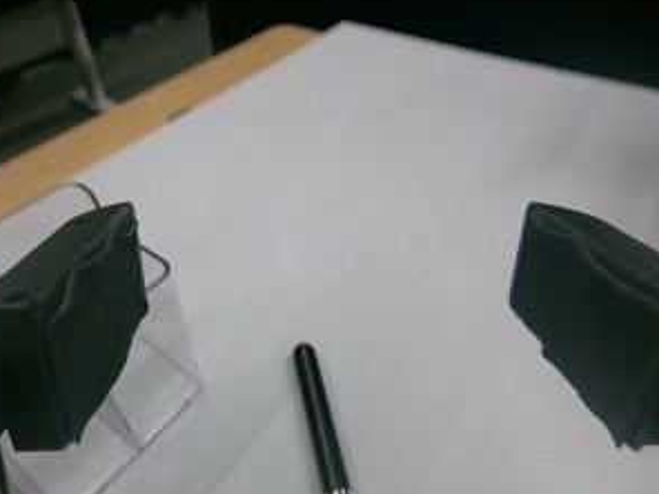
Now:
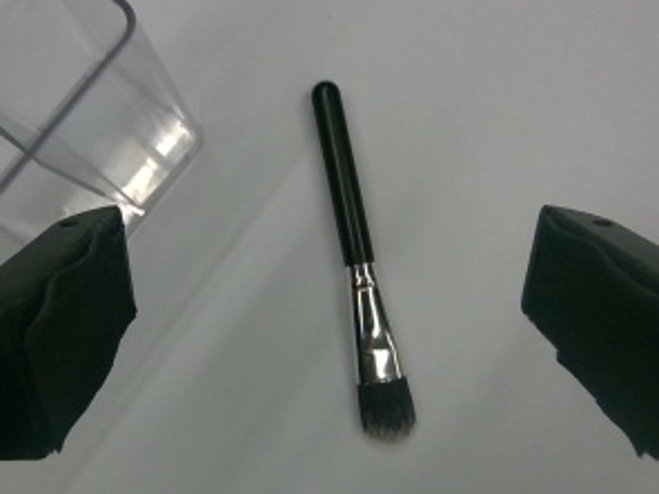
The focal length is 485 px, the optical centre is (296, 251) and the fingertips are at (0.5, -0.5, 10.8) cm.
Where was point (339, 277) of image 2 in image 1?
out of view
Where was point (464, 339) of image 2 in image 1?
out of view
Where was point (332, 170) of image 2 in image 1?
[310, 407]
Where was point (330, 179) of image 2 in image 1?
[308, 415]
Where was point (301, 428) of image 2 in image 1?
out of view
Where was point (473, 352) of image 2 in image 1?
out of view
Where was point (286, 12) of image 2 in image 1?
[275, 300]
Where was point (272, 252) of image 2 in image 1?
[255, 487]
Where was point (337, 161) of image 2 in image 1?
[314, 399]
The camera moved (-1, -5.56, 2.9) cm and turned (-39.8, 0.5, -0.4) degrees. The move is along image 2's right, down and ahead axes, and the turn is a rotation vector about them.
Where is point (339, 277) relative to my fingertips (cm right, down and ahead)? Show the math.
Match in image 1: out of view, so can't triangulate
Depth ≈ 19.6 cm
Right of the camera = (x - centre x) × depth / focal length = (339 - 296) × 19.6 / 485 = 1.7 cm
Down from the camera = (y - centre y) × depth / focal length = (277 - 251) × 19.6 / 485 = 1.1 cm
Offset = (right, down, depth) - fingertips = (1.7, 1.1, 19.6) - (0.5, -0.5, 10.8) = (1.2, 1.6, 8.8) cm
Between the fingers? no
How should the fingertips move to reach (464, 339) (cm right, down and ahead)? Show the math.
Match in image 1: out of view, so can't triangulate
Depth ≈ 19.3 cm
Right of the camera = (x - centre x) × depth / focal length = (464 - 296) × 19.3 / 485 = 6.7 cm
Down from the camera = (y - centre y) × depth / focal length = (339 - 251) × 19.3 / 485 = 3.5 cm
Offset = (right, down, depth) - fingertips = (6.7, 3.5, 19.3) - (0.5, -0.5, 10.8) = (6.2, 4.0, 8.5) cm
Between the fingers? no
